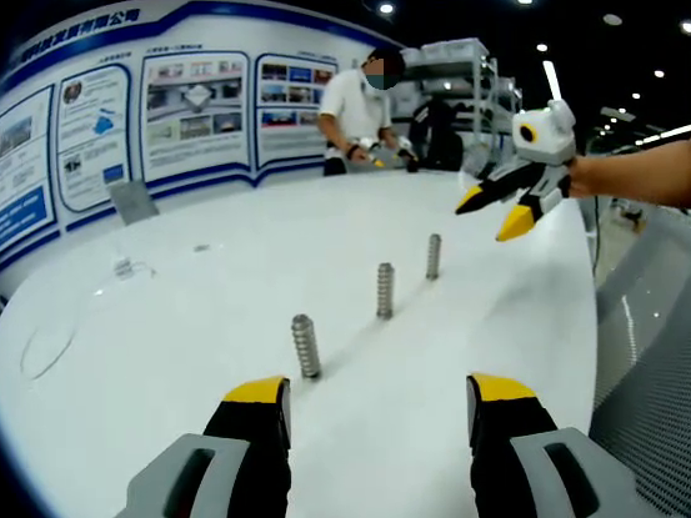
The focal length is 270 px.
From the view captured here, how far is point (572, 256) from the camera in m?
0.366

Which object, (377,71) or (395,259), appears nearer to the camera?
(395,259)

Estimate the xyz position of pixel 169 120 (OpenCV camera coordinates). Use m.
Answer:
(-1.374, -1.028, 1.482)

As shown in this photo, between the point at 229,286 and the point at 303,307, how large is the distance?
0.121 m

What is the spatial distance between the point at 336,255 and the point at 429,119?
221.2cm

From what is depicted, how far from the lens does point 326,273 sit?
0.356 m

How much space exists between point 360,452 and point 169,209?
2195 millimetres

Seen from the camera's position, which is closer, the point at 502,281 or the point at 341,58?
the point at 502,281

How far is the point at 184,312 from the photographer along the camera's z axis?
0.906ft

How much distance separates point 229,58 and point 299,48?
719mm

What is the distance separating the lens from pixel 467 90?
2.239 meters

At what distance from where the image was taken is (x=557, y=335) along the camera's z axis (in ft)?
0.659

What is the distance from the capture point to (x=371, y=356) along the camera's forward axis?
0.216m

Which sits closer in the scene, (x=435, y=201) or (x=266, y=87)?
(x=435, y=201)

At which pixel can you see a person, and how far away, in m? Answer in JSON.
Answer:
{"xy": [355, 117], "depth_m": 1.255}

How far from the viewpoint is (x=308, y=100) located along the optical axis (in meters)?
2.241

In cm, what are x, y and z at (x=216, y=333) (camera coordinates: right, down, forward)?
(-13.5, 7.7, 24.4)

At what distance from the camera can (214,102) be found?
1.673 meters
